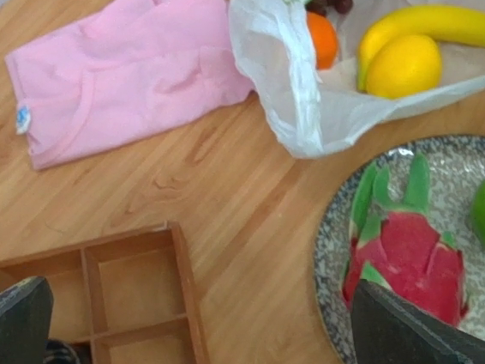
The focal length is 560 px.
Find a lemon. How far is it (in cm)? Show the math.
Location: (406, 64)
Edges: (367, 75), (440, 56)
Size in the image = √((440 - 367)² + (75 - 56)²) = 75 px
Actual size ≈ 6.8 cm
Depth = focal length · actual size / size in the image = 560 · 6.8 / 75 = 50.8 cm
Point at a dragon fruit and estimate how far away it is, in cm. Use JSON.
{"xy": [406, 257], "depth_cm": 40.3}
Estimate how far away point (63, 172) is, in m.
0.59
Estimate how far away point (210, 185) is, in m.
0.56
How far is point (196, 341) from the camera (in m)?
0.46
